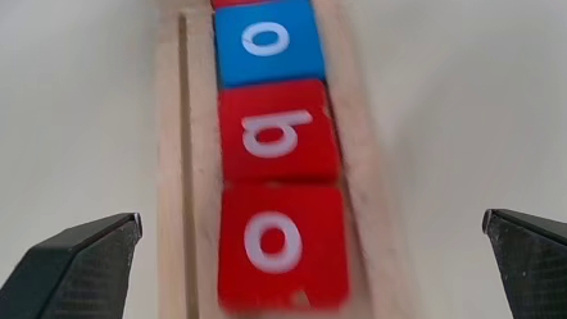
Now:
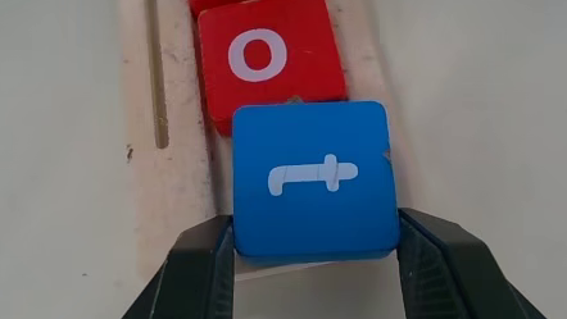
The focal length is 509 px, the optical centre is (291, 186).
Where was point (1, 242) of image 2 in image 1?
out of view
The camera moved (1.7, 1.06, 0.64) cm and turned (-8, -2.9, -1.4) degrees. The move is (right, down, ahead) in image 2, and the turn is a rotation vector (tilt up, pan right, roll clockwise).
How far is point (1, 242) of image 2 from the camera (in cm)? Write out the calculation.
Same point in image 1: out of view, so can't triangulate
Depth ≈ 13.6 cm
